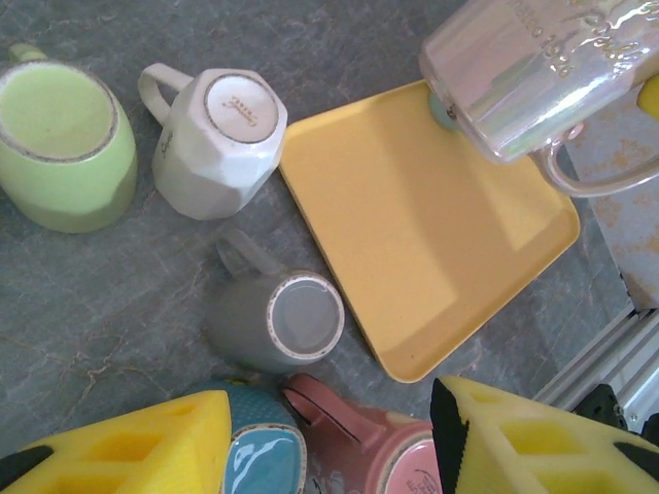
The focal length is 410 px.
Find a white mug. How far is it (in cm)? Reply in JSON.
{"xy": [220, 144], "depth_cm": 23.4}
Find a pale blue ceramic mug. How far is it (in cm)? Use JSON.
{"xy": [266, 462], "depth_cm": 21.9}
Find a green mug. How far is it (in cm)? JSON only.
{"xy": [67, 139], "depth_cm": 20.5}
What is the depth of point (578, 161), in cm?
66.9
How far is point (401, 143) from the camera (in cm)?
44.4
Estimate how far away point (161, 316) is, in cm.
30.4
